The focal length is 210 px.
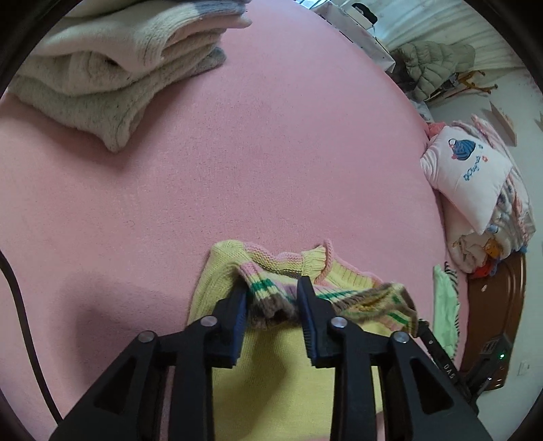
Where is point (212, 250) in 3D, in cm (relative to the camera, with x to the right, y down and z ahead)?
(-3.9, 1.4, 13.7)

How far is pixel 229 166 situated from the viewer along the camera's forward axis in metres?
0.178

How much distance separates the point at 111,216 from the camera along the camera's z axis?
115mm

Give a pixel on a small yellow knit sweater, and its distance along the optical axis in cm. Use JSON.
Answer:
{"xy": [272, 360], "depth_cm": 13.4}

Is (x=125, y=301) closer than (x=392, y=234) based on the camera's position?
Yes

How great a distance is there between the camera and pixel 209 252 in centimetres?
15.1

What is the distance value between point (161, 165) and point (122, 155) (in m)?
0.036

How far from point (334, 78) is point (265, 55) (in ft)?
0.675

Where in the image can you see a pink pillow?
(468, 176)

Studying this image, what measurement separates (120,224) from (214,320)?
101mm

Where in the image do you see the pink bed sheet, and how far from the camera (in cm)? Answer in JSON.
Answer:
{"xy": [272, 153], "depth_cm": 20.9}

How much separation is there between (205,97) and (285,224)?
0.158 metres

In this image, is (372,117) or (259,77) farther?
(372,117)

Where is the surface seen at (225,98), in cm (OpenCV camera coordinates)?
(-4.9, -14.5, 19.3)

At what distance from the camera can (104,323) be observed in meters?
0.096

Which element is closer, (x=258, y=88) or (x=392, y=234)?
(x=258, y=88)

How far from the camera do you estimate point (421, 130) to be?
0.891 metres

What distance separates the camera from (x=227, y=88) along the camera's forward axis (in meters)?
0.198

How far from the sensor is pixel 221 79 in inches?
7.72

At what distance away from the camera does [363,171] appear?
314mm
